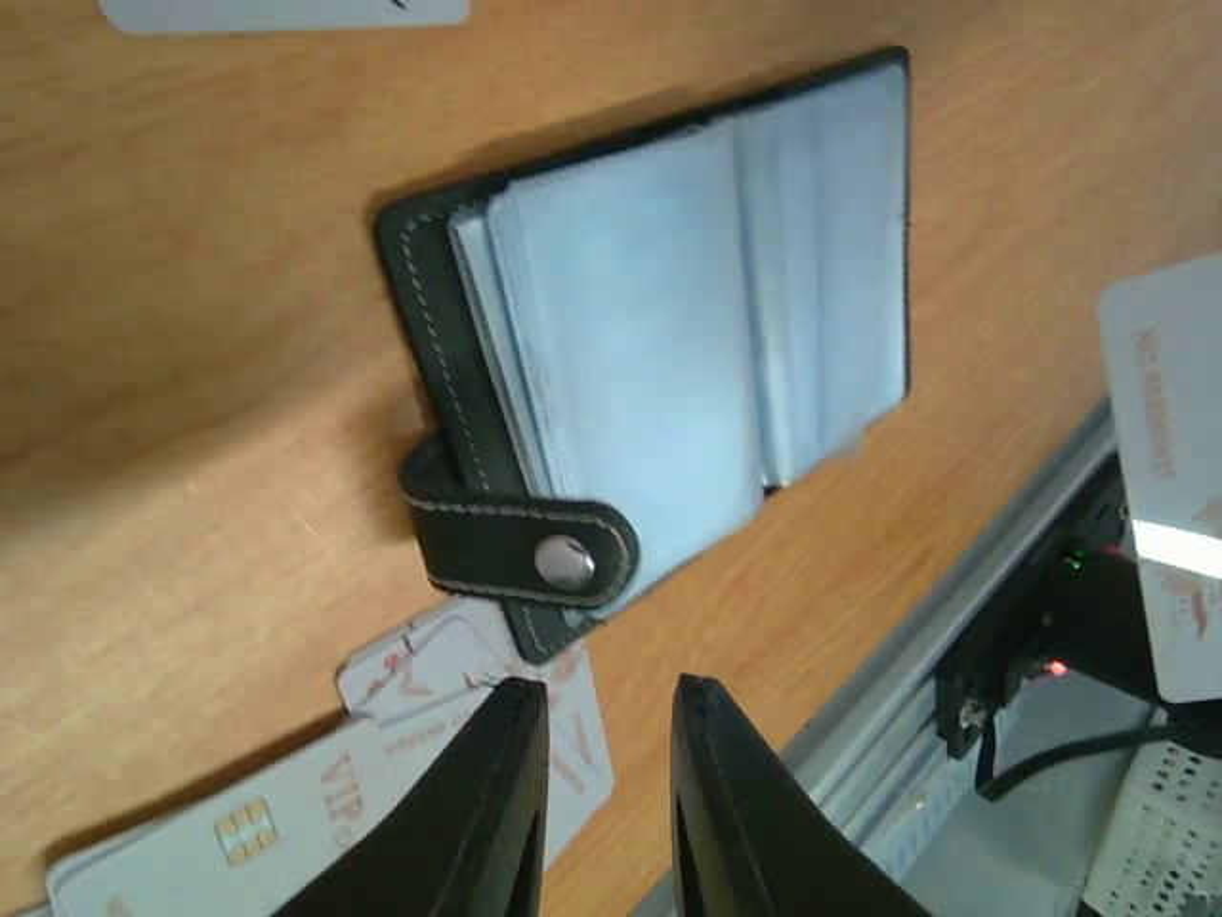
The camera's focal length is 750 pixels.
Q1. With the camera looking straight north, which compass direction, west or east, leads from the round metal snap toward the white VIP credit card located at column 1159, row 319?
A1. East.

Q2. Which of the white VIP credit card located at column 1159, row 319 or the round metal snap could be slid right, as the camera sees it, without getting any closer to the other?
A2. The white VIP credit card.

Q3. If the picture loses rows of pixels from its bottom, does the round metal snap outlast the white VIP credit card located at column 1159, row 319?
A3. No.

